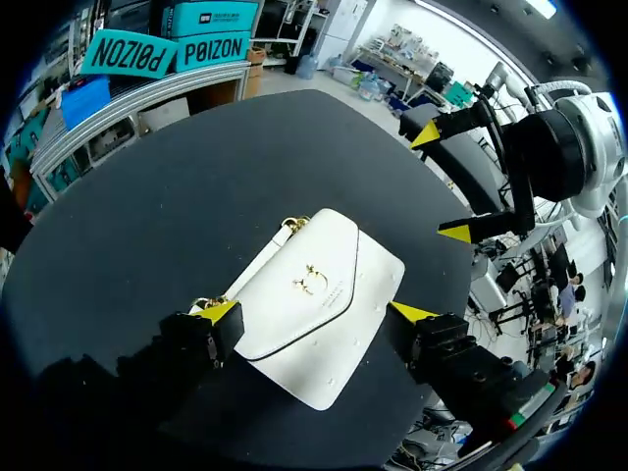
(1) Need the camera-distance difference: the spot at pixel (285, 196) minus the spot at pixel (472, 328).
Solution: -975 millimeters
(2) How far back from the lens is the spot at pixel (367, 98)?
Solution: 3086 millimeters
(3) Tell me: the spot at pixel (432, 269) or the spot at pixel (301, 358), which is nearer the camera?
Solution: the spot at pixel (301, 358)
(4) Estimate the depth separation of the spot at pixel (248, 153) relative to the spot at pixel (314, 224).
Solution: 95 millimeters
